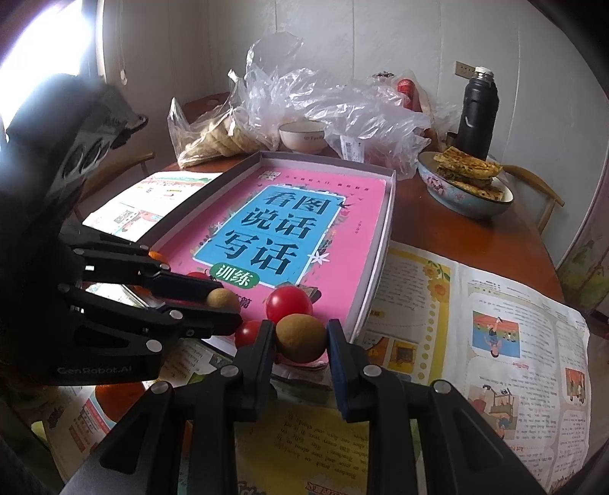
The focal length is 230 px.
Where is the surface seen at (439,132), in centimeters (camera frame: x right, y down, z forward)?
(39.3, -38.3, 50.5)

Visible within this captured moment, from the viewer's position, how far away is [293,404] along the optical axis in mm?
135

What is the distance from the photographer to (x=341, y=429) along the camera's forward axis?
121 mm

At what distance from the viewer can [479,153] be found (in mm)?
439

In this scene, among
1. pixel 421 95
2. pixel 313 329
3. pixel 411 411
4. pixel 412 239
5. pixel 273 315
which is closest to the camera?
pixel 411 411

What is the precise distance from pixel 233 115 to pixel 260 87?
0.082 meters

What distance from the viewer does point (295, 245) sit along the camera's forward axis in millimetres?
229

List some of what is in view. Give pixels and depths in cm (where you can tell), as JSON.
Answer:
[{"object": "open book", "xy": [495, 328], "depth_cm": 16.0}, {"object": "shallow grey tray", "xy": [383, 244], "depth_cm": 18.3}, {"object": "white bowl", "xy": [303, 136], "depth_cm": 39.7}, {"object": "reddish-brown wooden table", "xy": [491, 244], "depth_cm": 24.5}, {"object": "black flask", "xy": [478, 114]}]

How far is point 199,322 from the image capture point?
11.8 cm

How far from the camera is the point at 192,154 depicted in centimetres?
44.1

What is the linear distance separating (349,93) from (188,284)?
1.225ft

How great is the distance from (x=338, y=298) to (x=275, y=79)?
454 mm

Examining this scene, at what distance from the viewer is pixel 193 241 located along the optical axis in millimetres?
243

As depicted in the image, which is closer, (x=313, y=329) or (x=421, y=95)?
(x=313, y=329)

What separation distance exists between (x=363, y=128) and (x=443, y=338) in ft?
0.963

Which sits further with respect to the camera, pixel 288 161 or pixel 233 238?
pixel 288 161

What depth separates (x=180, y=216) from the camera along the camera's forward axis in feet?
0.825

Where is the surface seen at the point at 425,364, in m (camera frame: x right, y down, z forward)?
(0.093, 0.074, 0.148)
